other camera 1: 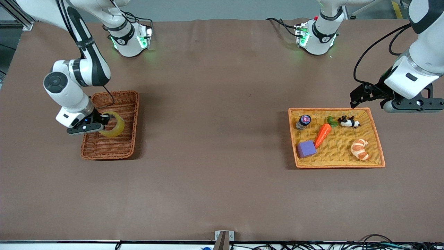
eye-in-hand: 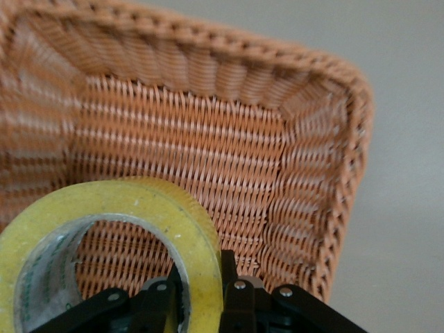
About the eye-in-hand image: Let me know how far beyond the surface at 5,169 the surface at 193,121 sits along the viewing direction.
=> By about 0.046 m.
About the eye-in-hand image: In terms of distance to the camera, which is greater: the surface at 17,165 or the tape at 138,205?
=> Looks like the surface at 17,165.
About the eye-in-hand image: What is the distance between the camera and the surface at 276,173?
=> 0.231 m.
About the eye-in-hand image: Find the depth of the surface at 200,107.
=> I'd estimate 0.222 m.
